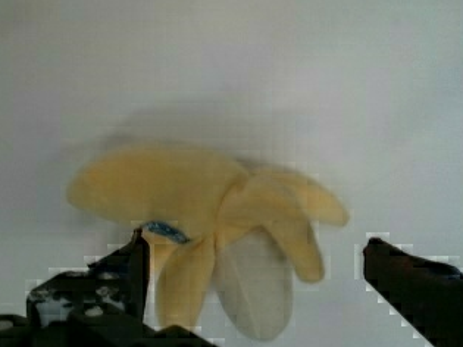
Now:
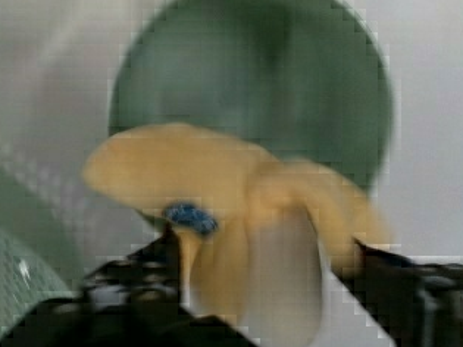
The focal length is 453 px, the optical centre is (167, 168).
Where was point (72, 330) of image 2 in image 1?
on the gripper
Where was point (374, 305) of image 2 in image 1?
on the gripper
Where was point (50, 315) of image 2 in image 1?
on the gripper
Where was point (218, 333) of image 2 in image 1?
on the gripper
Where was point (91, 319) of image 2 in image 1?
on the gripper
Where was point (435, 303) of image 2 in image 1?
on the gripper
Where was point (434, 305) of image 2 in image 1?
on the gripper
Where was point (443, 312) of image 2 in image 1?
on the gripper
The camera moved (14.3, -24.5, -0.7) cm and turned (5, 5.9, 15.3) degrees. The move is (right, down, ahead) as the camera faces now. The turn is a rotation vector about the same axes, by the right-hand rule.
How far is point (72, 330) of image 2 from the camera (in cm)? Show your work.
In image 1: it moves with the camera, so can't triangulate
Depth by eye ≈ 9.4 cm
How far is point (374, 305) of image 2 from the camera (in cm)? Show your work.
In image 1: it moves with the camera, so can't triangulate
Depth by eye ≈ 14.2 cm
